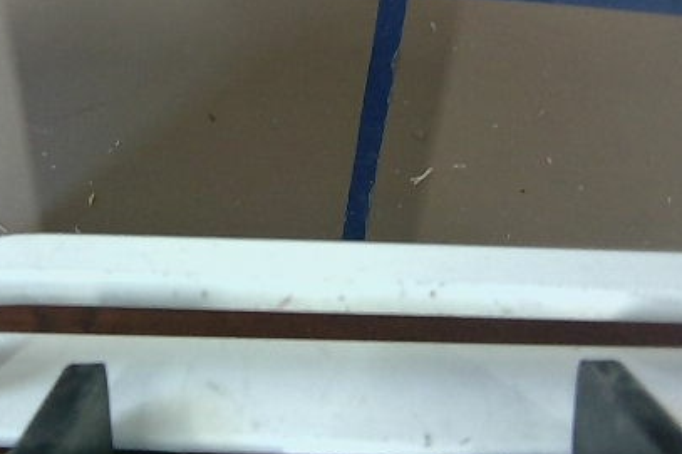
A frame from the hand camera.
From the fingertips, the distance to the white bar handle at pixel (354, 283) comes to 2.5 centimetres.
